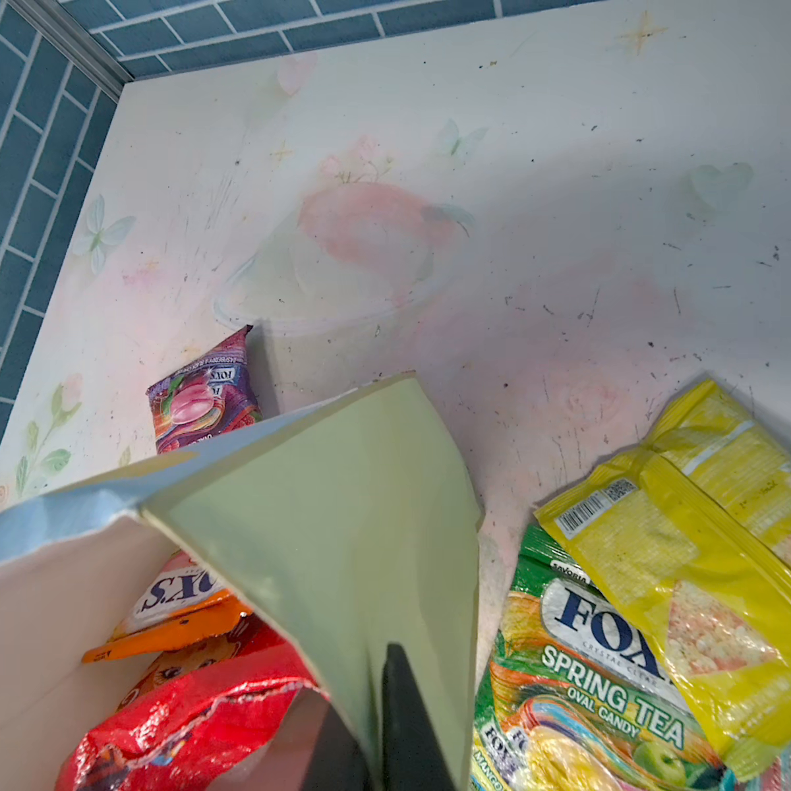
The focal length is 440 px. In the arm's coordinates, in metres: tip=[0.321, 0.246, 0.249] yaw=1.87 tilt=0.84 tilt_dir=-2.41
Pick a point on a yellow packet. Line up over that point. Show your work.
Yellow packet: at (786, 605)
Spot straight below the gripper: (509, 587)
Offset right in the image ≈ 0.132 m
Offset up in the image ≈ -0.001 m
Image right, in the arm's axes = (cos(yaw), sin(yaw)) = (cos(1.87), sin(1.87)) = (-0.295, 0.956)
Image up, in the arm's axes = (-sin(yaw), cos(yaw)) = (-0.956, -0.295)
Move = offset right × image right + offset up × image up = 0.132 × (-0.295, 0.956) + (-0.001) × (-0.956, -0.295) = (-0.038, 0.126) m
Target = tip + move = (0.321, 0.246) + (-0.038, 0.126) = (0.283, 0.372) m
Length of the move = √((-0.038)² + 0.126²) = 0.132 m
Already lined up (within 0.02 m)? 0.132 ≥ 0.02, so no
